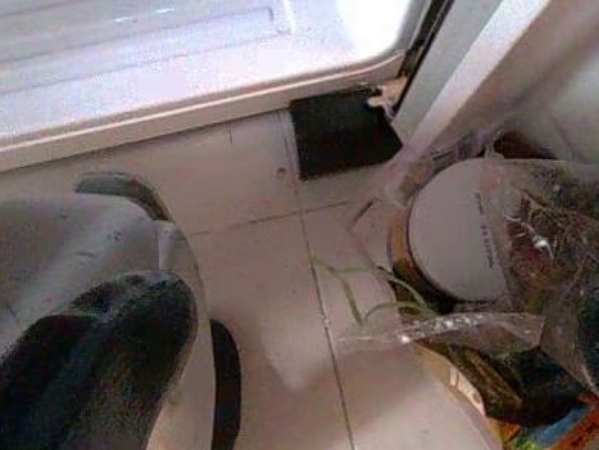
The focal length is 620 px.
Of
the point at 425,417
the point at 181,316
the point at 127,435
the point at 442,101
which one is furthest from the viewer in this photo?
the point at 425,417

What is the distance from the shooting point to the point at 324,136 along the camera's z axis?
531 millimetres

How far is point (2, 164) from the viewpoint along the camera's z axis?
51.0 centimetres

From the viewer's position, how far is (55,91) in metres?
0.450

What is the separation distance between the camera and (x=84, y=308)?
0.081m

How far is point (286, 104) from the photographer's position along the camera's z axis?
529 mm

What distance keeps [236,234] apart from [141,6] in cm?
20.8

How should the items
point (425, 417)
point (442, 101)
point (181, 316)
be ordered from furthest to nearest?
1. point (425, 417)
2. point (442, 101)
3. point (181, 316)

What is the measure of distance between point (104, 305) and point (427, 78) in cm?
37.0

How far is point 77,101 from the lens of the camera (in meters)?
0.449

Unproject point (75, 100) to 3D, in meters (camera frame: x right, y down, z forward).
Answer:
(-0.159, -0.089, 0.449)

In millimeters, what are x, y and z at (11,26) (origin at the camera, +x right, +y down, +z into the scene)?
(-205, -141, 453)

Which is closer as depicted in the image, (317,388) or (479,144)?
(479,144)

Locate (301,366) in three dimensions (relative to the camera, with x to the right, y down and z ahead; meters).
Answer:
(0.002, 0.129, 0.557)

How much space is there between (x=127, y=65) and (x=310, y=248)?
0.729 ft

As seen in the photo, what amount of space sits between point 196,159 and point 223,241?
7.6cm

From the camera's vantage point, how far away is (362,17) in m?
0.445

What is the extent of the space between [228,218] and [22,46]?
0.212 m

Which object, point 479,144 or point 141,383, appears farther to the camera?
point 479,144

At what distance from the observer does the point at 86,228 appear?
182mm

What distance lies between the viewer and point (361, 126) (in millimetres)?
527
